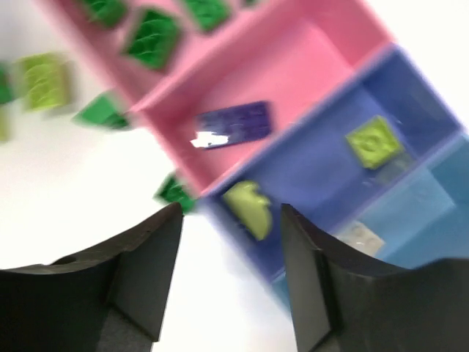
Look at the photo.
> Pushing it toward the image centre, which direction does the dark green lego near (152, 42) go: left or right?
right
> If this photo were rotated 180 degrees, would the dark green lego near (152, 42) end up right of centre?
yes
